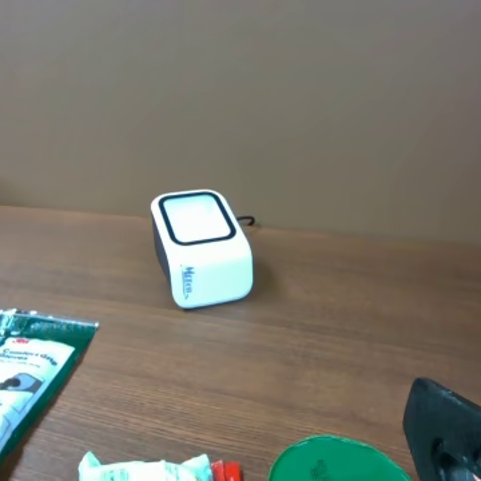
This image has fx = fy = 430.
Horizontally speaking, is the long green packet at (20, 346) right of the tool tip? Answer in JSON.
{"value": false}
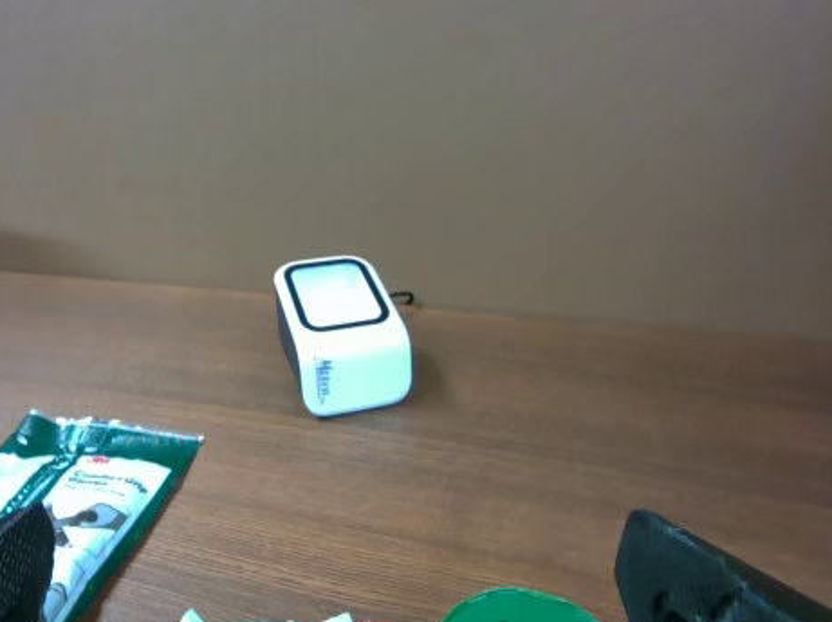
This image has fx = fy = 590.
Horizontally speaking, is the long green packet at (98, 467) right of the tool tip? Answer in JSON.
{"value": false}
